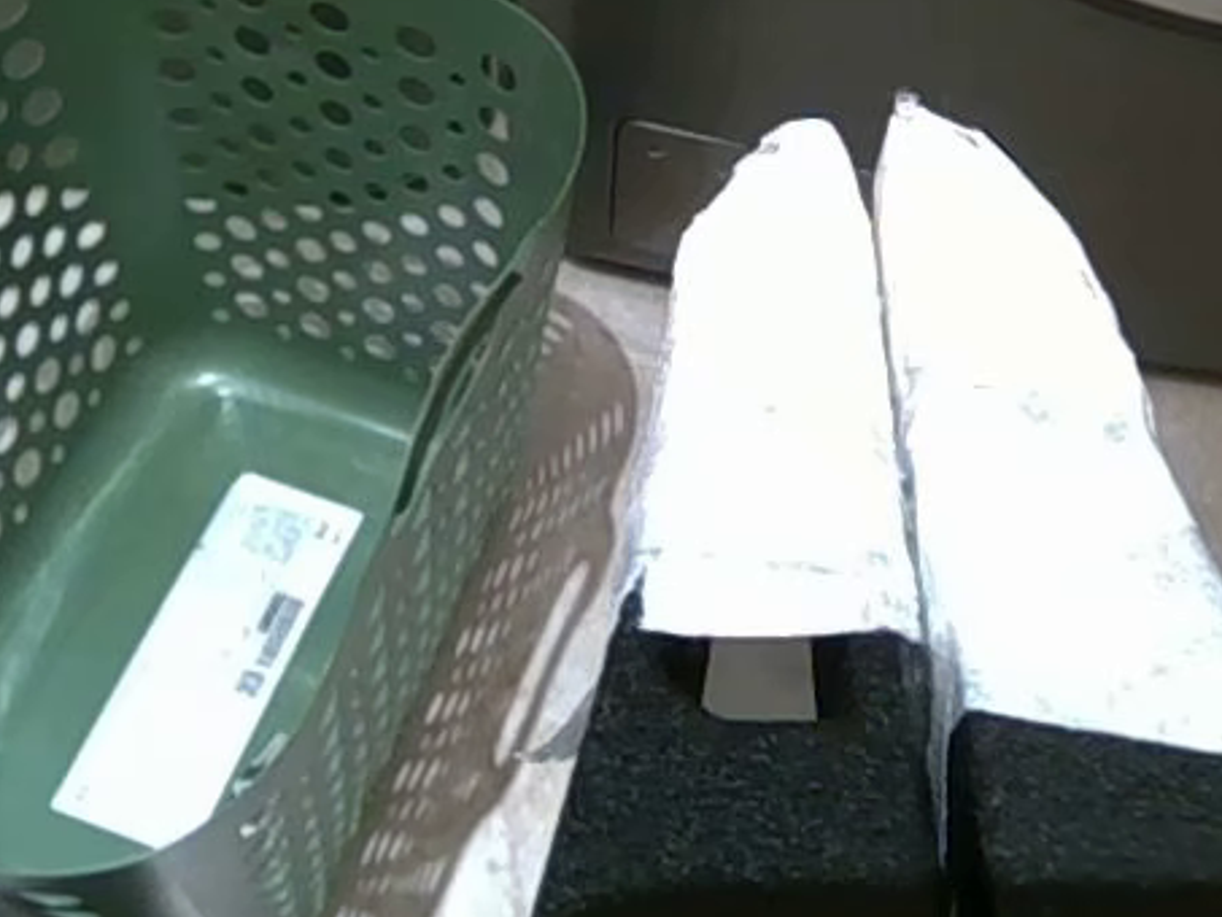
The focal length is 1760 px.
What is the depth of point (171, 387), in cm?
94.9
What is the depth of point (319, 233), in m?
0.889
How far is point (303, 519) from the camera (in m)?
0.928
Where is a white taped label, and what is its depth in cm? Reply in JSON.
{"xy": [230, 624], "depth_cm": 88.9}
